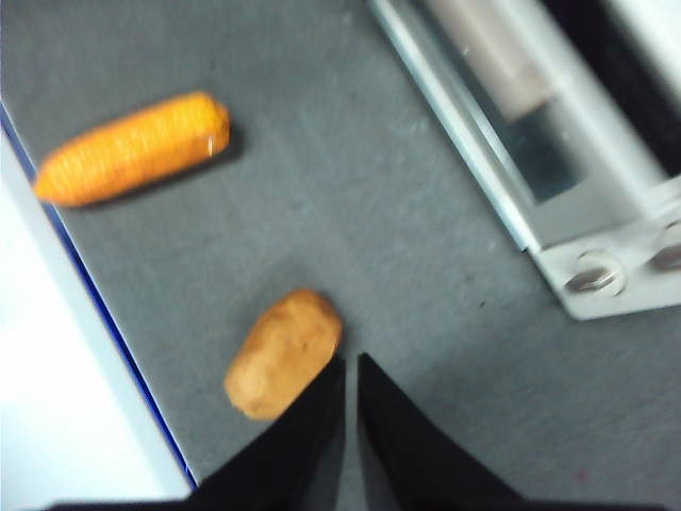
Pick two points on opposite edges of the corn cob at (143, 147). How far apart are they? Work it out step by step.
Physical size: about 13.9 cm
Endpoints: (35, 191), (228, 113)
Apparent size = sqrt((228 - 35)^2 + (191 - 113)^2) = 208 px
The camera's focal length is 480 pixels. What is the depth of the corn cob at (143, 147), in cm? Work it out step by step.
Depth = focal length * physical size / apparent size = 480 * 13.9 / 208 = 32.1 cm
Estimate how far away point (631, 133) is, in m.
0.284
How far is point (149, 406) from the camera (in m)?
0.324
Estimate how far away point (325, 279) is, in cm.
37.7
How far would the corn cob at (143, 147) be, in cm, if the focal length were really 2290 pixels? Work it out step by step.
Depth = focal length * physical size / apparent size = 2290 * 13.9 / 208 = 153.0 cm
